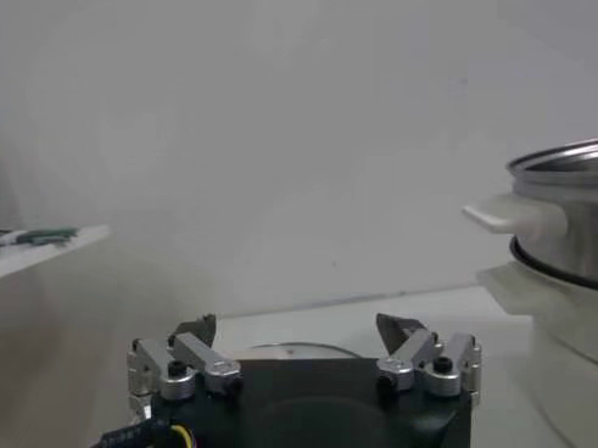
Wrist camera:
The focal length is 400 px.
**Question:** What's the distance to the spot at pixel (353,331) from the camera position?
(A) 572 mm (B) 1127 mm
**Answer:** A

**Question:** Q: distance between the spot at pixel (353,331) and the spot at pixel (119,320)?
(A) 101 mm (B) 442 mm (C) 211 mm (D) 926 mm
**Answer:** B

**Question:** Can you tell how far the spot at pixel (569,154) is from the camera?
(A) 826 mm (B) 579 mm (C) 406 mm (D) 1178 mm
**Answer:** C

